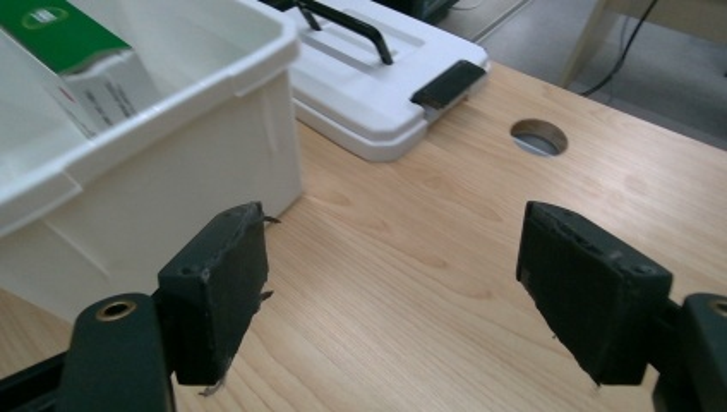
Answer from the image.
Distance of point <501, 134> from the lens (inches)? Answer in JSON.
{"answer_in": 12.8}

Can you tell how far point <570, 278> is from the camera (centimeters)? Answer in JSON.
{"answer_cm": 7.9}

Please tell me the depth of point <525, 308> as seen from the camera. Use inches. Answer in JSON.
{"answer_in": 9.0}

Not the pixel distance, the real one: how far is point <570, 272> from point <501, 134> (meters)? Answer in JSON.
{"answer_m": 0.268}

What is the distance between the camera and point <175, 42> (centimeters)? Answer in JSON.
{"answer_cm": 26.9}

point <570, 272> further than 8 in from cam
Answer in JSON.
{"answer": false}

